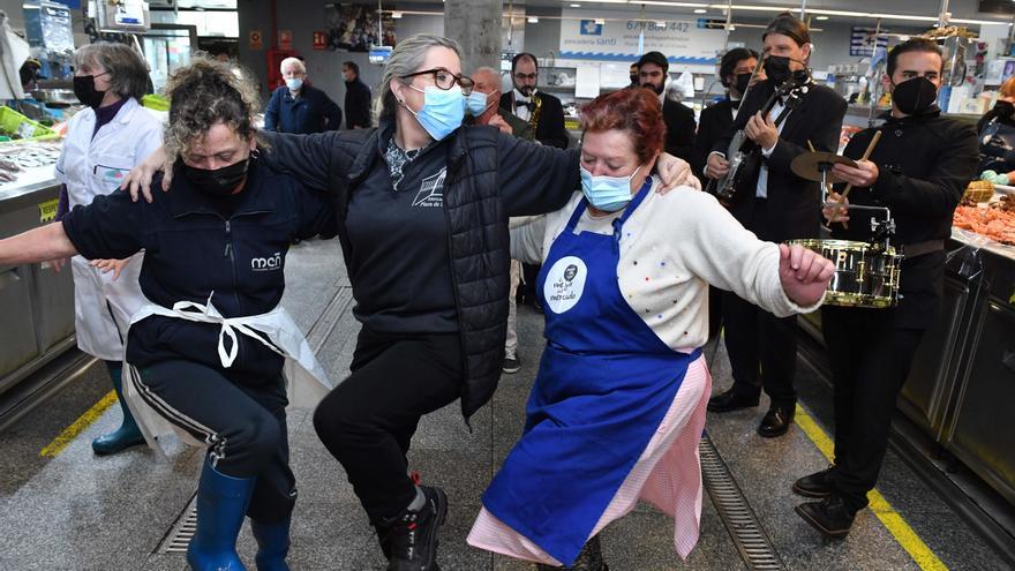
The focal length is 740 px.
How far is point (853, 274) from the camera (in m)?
2.332
